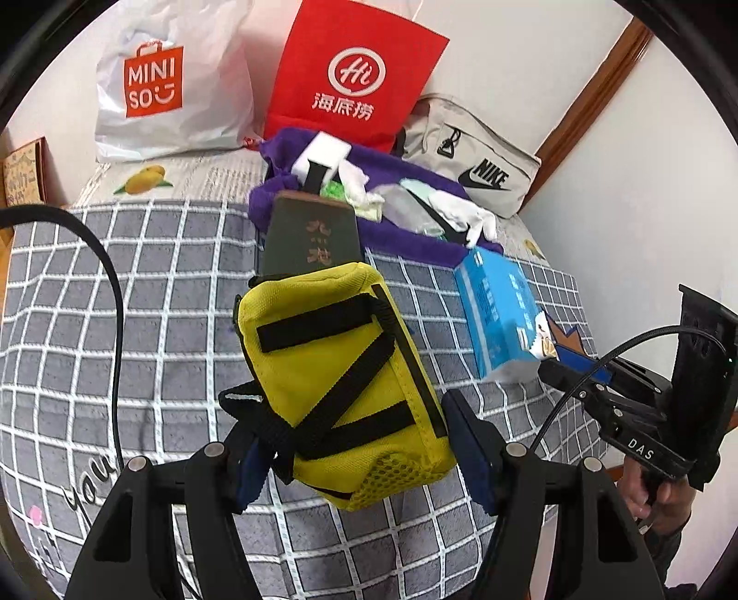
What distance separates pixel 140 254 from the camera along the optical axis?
206 millimetres

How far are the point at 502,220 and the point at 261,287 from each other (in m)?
0.636

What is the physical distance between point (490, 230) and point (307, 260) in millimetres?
312

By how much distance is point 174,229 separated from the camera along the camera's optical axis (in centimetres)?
22.8

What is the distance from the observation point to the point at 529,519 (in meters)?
0.047

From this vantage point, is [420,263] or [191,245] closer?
[191,245]

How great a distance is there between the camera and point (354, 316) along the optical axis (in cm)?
12.3

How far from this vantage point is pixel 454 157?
1.460 feet

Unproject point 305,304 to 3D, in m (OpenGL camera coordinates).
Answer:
(-0.024, 0.007, -0.115)

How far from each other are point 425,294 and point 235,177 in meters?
0.290

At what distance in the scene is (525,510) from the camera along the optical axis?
0.050 m

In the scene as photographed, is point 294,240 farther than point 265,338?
Yes

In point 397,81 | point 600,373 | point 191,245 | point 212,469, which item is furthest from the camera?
point 397,81

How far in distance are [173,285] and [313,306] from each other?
0.585 feet

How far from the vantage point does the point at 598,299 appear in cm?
55.6

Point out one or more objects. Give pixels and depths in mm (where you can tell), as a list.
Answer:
- grey checked blanket [139, 300]: 191 mm
- packet [542, 344]
- yellow pouch [342, 369]: 117 mm

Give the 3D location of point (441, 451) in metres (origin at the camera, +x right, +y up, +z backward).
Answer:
(0.031, -0.052, -0.103)

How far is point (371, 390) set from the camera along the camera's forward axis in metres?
0.114
